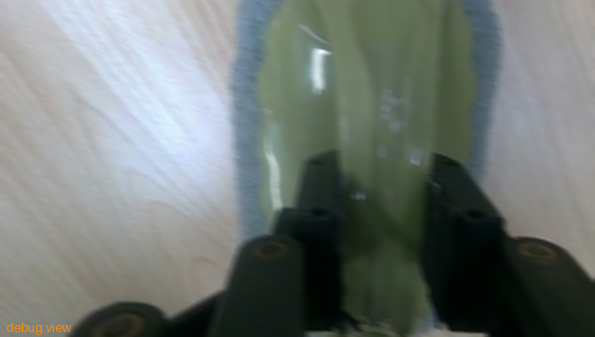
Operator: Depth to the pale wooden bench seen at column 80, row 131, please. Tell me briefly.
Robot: 162 millimeters from the camera.
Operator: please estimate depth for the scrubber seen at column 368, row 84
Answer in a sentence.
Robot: I'd say 80 millimeters.
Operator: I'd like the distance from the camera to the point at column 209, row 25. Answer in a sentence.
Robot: That's 152 millimeters.
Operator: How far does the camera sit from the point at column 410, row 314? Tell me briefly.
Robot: Maybe 94 millimeters.
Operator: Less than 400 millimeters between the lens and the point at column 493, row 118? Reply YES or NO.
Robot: YES.
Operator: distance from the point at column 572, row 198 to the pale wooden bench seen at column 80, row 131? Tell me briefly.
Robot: About 206 millimeters apart.
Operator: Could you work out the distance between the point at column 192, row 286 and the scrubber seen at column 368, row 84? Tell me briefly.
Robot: Just about 135 millimeters.
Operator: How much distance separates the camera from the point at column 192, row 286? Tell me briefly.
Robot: 182 millimeters, roughly.
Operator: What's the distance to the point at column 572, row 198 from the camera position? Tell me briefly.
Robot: Close to 172 millimeters.
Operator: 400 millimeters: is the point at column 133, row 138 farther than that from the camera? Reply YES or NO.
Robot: NO.
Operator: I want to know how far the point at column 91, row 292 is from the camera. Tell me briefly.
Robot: Maybe 182 millimeters.
